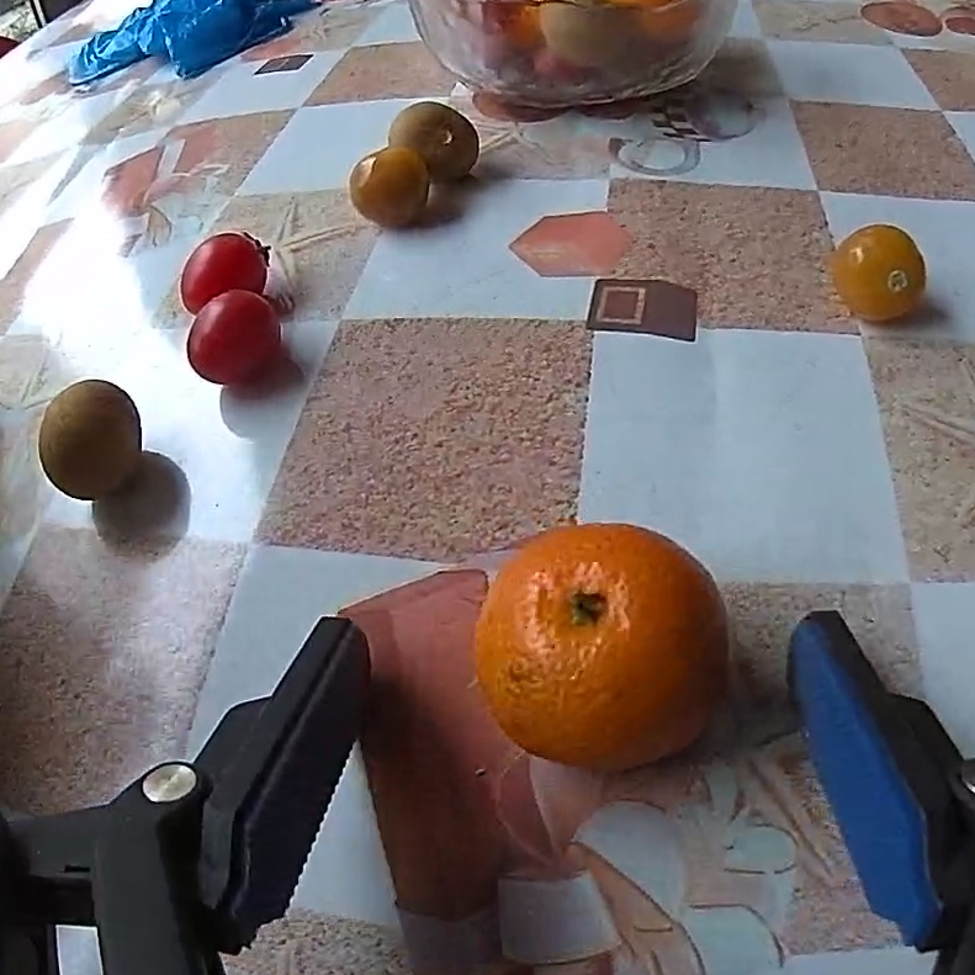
With x set to the orange @ [602, 645]'s center column, would img[:, x:] contain the brown round fruit @ [90, 441]'s center? Answer: No.
To keep a tool well away from the brown round fruit @ [90, 441], on which side of the orange @ [602, 645] should it wait, left or right in the image? Answer: Right.
